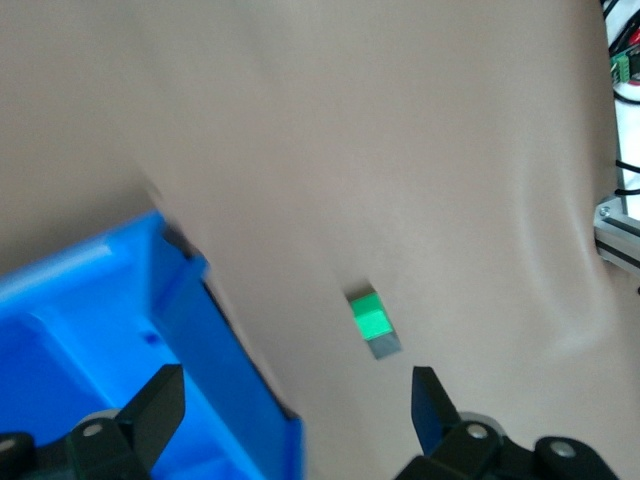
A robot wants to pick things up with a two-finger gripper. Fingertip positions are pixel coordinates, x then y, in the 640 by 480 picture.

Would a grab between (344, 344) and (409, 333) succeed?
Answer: No

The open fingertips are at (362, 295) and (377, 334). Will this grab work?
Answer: Yes

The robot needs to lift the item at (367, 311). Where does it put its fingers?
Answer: [[350, 325], [393, 310]]

